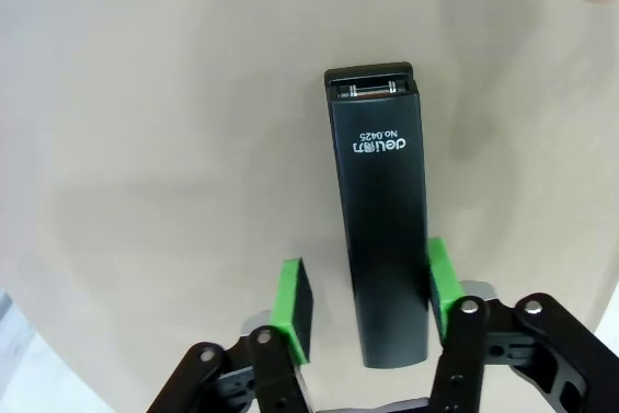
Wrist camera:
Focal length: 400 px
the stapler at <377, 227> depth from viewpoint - 0.127 m
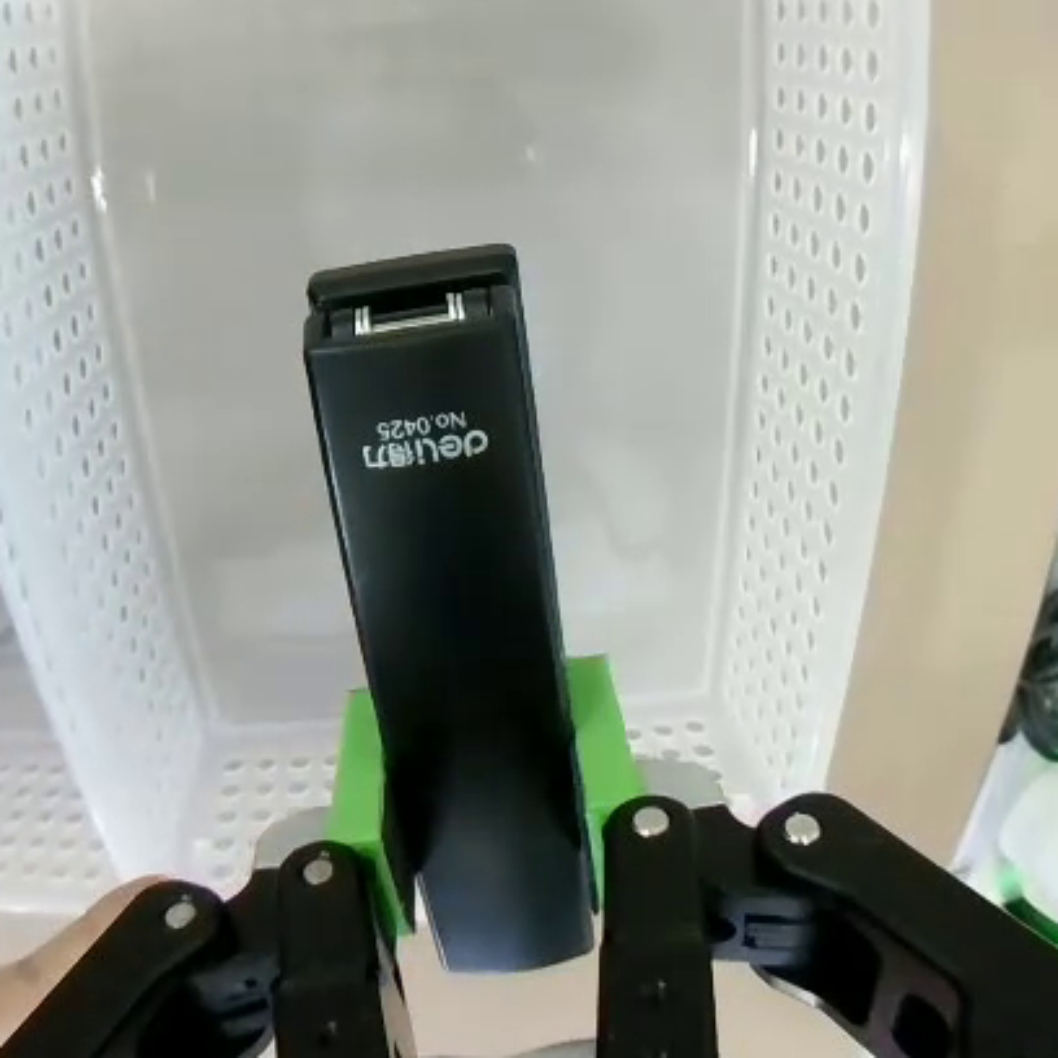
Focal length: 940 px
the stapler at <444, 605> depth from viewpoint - 0.122 m
